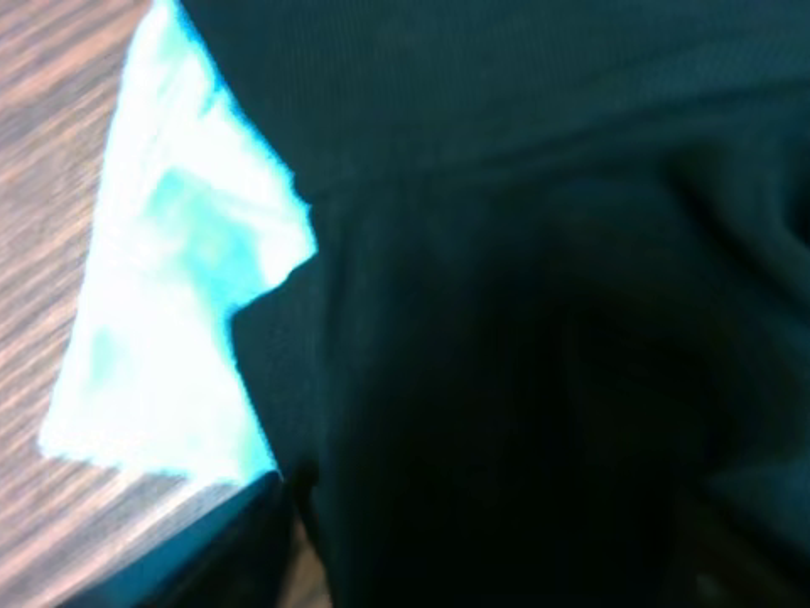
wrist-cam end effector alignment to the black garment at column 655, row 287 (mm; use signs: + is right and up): (34, 31)
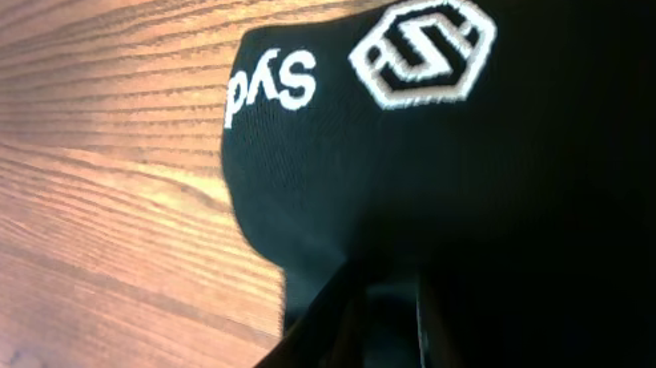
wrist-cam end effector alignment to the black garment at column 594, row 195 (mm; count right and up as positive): (50, 13)
